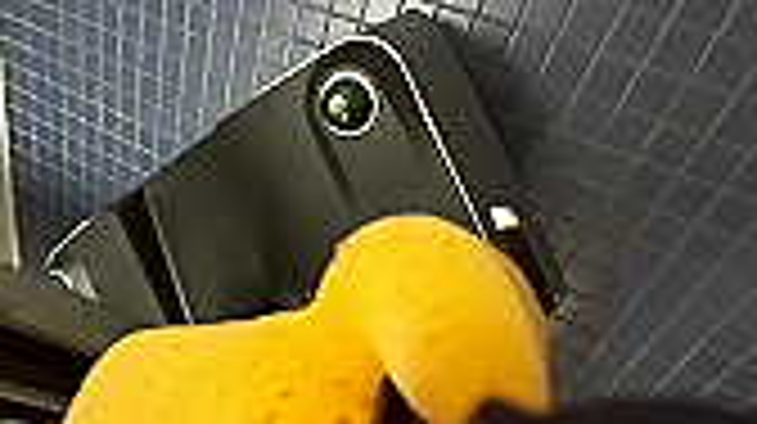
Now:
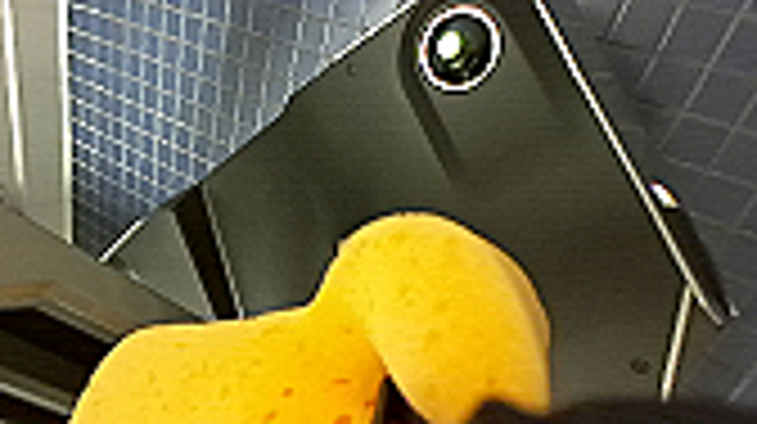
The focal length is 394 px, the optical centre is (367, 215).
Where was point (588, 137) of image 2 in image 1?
[439, 178]
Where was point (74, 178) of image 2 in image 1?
[14, 164]
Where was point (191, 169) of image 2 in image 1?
[137, 160]
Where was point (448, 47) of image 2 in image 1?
[337, 106]
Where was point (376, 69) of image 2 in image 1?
[287, 110]
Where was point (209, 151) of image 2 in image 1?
[154, 142]
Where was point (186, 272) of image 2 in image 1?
[133, 270]
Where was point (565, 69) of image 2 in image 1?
[425, 131]
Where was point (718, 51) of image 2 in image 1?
[584, 84]
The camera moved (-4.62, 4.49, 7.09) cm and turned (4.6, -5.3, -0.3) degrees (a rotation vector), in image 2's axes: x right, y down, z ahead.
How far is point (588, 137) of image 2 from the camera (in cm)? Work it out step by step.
In image 1: (439, 178)
Lens distortion: small
With the camera's turn undone = (439, 178) rotated by (-4.6, 5.3, 0.3) degrees = (477, 210)
Parallax in x = 477 - 588 = -111 px
Pixels from centre = 477 - 367 = 110 px
Depth = (focal length * move right - pixels from centre * move ahead) / parallax = (394 * (-4.62) - 110 * 7.09) / (-111) = (-1820.28 - 779.9) / (-111) = -2600.18 / (-111) = 23.4 cm
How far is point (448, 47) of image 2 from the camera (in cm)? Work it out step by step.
In image 1: (337, 106)
Lens distortion: small
With the camera's turn undone = (337, 106) rotated by (-4.6, 5.3, 0.3) degrees = (374, 140)
Parallax in y = 140 - 47 = 93 px
Pixels from centre = 140 - 215 = -75 px
Depth = (focal length * move down - pixels from centre * move ahead) / parallax = (394 * 4.49 - (-75) * 7.09) / 93 = (1769.06 - (-531.75)) / 93 = 2300.81 / 93 = 24.7 cm
